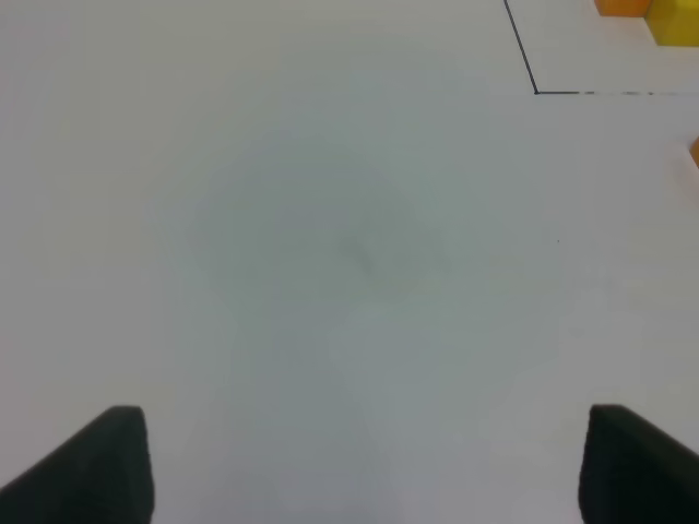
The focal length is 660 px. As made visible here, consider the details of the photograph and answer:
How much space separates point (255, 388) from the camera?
0.311m

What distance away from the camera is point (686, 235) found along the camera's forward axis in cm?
39.0

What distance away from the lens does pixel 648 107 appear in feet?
1.506

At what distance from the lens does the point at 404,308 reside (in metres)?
0.344

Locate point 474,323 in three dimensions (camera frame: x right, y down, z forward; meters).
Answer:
(0.065, 0.034, 0.341)

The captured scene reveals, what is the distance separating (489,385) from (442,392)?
2.4 cm

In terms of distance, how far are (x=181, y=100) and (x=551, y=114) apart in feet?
0.796

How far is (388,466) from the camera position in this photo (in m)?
0.293

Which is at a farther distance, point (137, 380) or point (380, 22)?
point (380, 22)

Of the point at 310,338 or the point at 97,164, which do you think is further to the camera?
the point at 97,164

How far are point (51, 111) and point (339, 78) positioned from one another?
18.4cm

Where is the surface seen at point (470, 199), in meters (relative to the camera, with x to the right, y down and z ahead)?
(0.072, -0.035, 0.394)

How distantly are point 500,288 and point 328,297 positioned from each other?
0.305 feet

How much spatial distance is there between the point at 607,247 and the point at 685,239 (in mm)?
48

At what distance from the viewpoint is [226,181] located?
0.387m

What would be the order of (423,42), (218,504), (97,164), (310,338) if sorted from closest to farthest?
(218,504), (310,338), (97,164), (423,42)

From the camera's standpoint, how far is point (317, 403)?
308 mm

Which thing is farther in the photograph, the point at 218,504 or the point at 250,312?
the point at 250,312

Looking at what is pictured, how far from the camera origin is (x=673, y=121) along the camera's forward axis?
1.483 feet

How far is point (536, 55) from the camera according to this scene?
0.488 m

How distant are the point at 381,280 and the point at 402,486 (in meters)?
0.109

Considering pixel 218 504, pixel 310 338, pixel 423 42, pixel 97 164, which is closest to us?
pixel 218 504

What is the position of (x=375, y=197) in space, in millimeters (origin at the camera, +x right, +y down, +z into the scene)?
(16, -36, 389)
